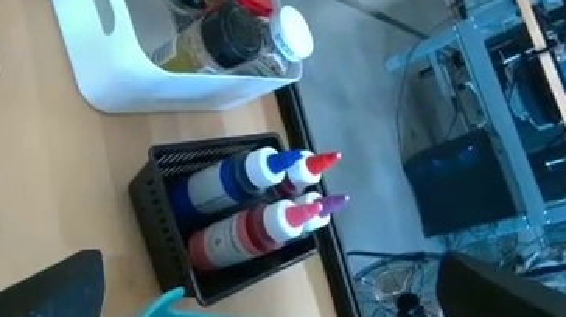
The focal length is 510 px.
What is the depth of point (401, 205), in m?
2.68
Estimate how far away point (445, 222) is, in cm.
275.1
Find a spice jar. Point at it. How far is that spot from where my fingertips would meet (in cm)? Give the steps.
Where the fingertips would meet: at (278, 274), depth ≈ 10.9 cm
Spice jar: at (220, 42), depth ≈ 35.5 cm
Forward = object depth - fingertip depth = 35.5 - 10.9 = 24.6 cm
Right of the fingertips ≈ -1.7 cm
Down from the fingertips ≈ -12.1 cm
Distance = √(forward² + right² + down²) = √(24.6² + (-1.7)² + (-12.1)²) = 27.5 cm
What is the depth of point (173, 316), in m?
0.28
